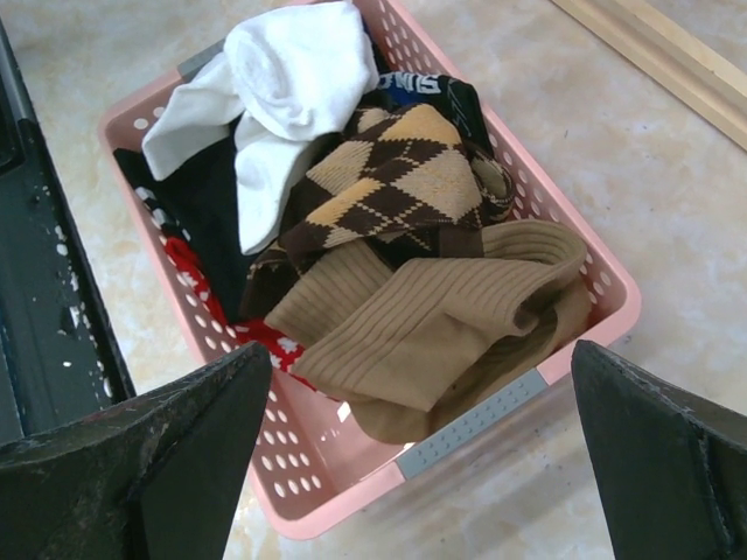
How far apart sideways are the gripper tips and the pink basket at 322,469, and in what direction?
6.5 cm left
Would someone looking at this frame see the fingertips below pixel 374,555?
no
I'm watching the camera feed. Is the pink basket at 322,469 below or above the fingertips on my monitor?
below
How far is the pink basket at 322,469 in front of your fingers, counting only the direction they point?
about 3.3 cm
